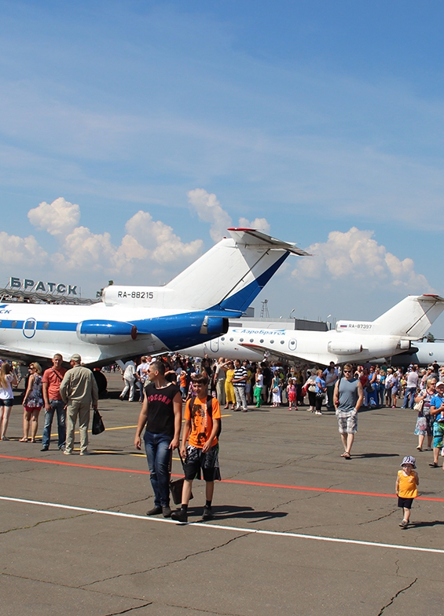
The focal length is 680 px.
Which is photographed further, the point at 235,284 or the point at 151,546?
the point at 235,284

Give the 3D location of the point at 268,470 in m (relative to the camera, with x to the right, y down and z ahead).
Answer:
(0.83, 2.93, 12.10)

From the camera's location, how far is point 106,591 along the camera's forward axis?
18.9 ft

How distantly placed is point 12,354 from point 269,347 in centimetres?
1428

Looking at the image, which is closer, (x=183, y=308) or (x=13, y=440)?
(x=13, y=440)

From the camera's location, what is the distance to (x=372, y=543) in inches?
294

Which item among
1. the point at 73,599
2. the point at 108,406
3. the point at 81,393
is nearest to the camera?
the point at 73,599

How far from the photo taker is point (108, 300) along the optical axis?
27.0 meters

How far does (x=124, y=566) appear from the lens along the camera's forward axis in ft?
21.1

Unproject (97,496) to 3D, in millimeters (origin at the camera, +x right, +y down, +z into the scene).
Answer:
(-1737, 2643, 9480)

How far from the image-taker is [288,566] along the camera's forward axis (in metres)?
6.58

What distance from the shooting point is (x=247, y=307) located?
83.5ft

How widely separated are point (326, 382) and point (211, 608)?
19886 millimetres

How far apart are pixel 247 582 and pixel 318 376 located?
1898 centimetres

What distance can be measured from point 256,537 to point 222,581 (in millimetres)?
1555

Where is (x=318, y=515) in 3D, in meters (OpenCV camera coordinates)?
(1.25, 2.70, 8.71)

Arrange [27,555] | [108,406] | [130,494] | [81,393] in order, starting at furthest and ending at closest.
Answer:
[108,406]
[81,393]
[130,494]
[27,555]

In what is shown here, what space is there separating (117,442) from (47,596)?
944cm

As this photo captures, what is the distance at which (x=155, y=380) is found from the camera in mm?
8737

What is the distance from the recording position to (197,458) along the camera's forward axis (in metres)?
8.24

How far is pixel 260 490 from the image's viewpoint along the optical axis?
10296 millimetres

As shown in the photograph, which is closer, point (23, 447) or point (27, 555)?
point (27, 555)

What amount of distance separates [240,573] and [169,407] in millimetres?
2631
